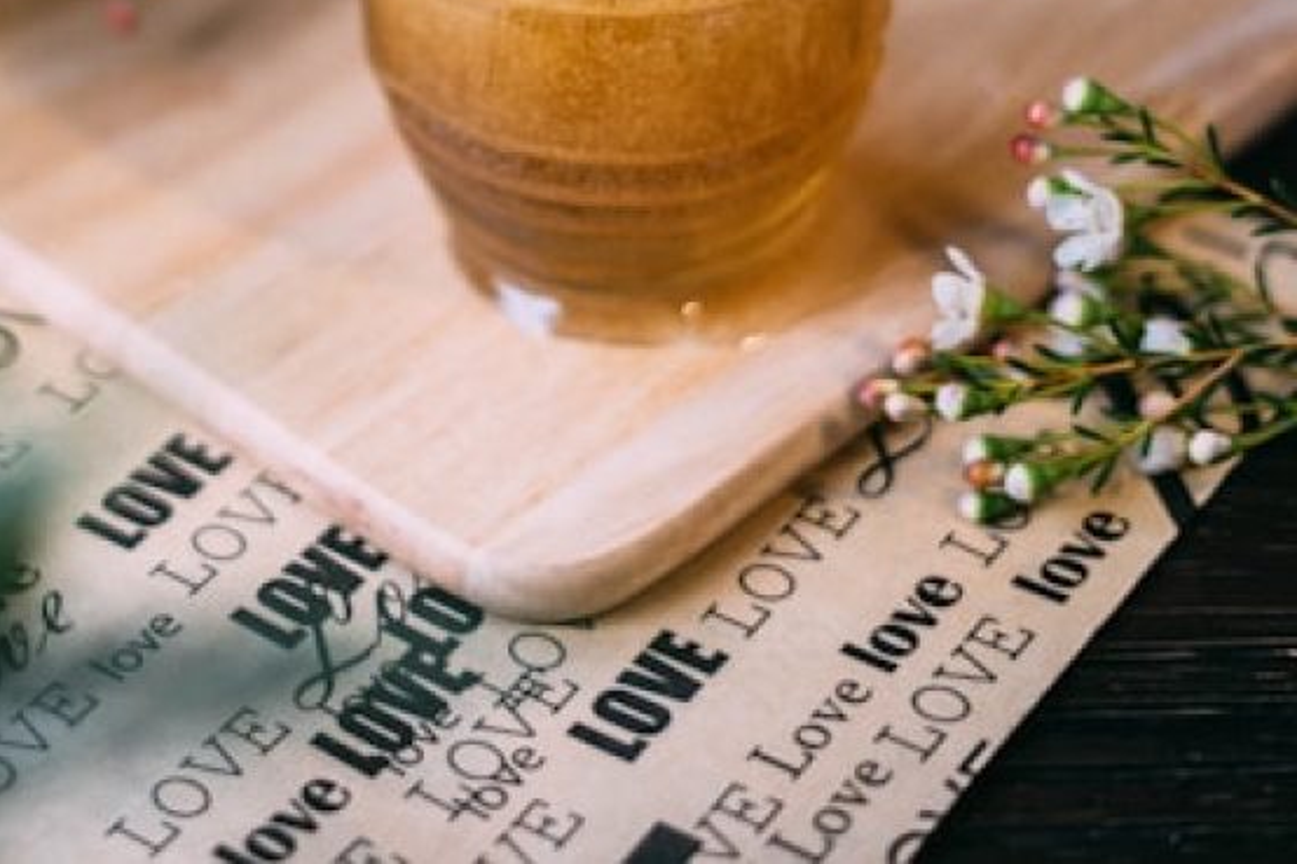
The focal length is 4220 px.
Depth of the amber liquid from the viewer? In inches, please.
about 18.6 inches
